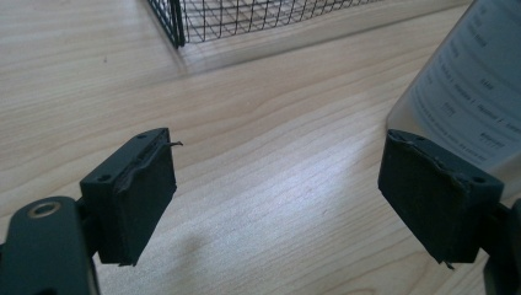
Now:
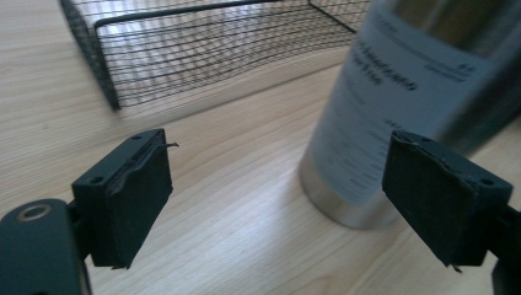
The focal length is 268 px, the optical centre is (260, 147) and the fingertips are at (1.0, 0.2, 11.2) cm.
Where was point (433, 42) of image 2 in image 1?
out of view
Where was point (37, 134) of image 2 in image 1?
[97, 67]
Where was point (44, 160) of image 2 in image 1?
[105, 93]
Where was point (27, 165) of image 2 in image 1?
[88, 97]
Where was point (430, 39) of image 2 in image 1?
out of view
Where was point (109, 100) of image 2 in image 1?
[171, 38]
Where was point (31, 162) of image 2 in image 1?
[92, 95]
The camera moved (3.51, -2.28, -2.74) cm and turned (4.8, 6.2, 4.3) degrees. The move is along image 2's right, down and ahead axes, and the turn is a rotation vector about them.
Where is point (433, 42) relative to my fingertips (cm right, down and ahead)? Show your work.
In image 1: out of view, so can't triangulate
Depth ≈ 10.2 cm
Right of the camera ≈ 6.7 cm
Down from the camera ≈ -4.1 cm
From the fingertips = (right, down, depth) - fingertips = (6.7, -4.1, 10.2) - (1.0, 0.2, 11.2) = (5.7, -4.3, -1.0) cm
Would the fingertips close on that exact spot? no
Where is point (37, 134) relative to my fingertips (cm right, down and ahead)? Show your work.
In image 1: (97, 67)
Lens distortion: small
With the camera's turn undone = (97, 67) rotated by (-4.8, -6.2, -4.3) degrees = (53, 100)
Parallax in y = 100 - 134 = -34 px
Pixels from centre = 100 - 147 = -47 px
Depth = (focal length * move down - pixels from centre * move ahead) / parallax = (268 * (-2.28) - (-47) * (-2.74)) / (-34) = (-611.04 - 128.78) / (-34) = -739.82 / (-34) = 21.8 cm
Right of the camera ≈ -18.4 cm
Down from the camera ≈ -1.1 cm
From the fingertips = (right, down, depth) - fingertips = (-18.4, -1.1, 21.8) - (1.0, 0.2, 11.2) = (-19.4, -1.3, 10.6) cm
Would the fingertips close on that exact spot? no
